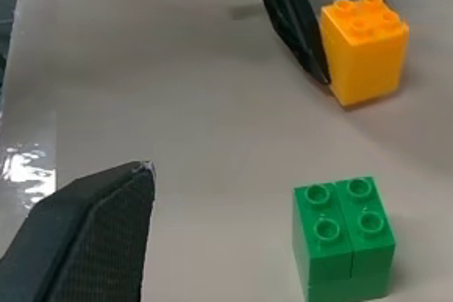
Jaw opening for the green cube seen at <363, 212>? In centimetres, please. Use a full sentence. In reality, the green cube seen at <363, 212> is 1.2 centimetres wide.
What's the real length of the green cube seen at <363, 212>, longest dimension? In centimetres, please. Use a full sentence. The span of the green cube seen at <363, 212> along its longest direction is 2.9 centimetres.
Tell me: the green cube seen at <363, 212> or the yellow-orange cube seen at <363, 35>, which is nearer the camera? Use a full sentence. Weighing the green cube seen at <363, 212> against the yellow-orange cube seen at <363, 35> for camera distance, the nearer is the green cube.
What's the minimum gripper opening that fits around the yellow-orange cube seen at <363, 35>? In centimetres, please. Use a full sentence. Side to side, the width of the yellow-orange cube seen at <363, 35> is about 3.4 centimetres.
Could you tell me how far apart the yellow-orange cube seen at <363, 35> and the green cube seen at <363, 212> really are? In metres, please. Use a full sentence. distance from the yellow-orange cube seen at <363, 35> to the green cube seen at <363, 212> is roughly 0.082 metres
